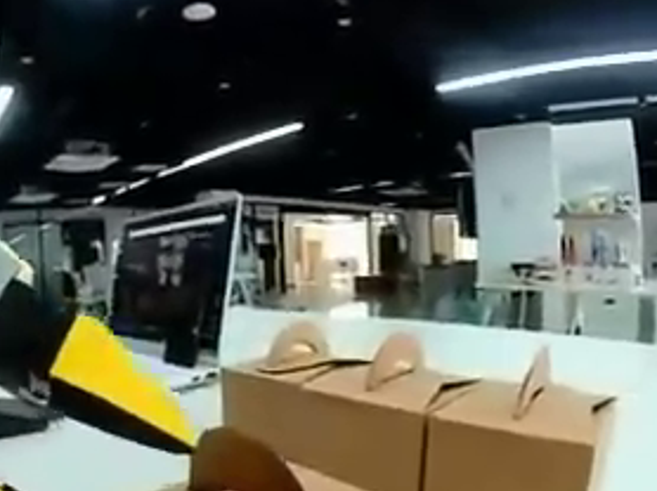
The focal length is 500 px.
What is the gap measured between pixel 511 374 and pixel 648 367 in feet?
0.87

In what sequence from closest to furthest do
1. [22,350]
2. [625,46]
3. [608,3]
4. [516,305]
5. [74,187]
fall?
[22,350] → [608,3] → [625,46] → [516,305] → [74,187]

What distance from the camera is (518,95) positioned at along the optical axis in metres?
4.50

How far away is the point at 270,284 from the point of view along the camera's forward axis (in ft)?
17.06

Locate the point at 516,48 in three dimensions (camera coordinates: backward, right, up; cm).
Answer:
(-351.1, 148.9, 158.5)

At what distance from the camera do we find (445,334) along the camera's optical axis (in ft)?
3.46

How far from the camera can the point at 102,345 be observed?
0.12 metres

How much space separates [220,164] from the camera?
212.47 inches

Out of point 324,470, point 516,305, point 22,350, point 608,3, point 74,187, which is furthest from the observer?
point 74,187

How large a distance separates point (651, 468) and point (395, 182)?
16.995ft

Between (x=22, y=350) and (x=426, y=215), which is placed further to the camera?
(x=426, y=215)

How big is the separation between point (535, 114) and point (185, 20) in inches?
141.48

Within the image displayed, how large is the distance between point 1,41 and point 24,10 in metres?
0.48

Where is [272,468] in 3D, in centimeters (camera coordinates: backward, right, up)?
(-13.3, -1.5, -6.4)

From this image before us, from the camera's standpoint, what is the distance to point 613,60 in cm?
326.9

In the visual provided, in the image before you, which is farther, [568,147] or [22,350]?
[568,147]

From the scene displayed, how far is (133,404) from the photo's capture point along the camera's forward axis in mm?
120

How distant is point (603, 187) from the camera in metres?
3.63

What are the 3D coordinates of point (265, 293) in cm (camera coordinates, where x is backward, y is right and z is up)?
(-516.8, -65.3, -50.5)

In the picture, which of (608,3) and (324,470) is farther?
(608,3)

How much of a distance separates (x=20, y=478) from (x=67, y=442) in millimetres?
89

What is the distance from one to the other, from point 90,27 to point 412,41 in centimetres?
235.2

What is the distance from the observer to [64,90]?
12.969 feet
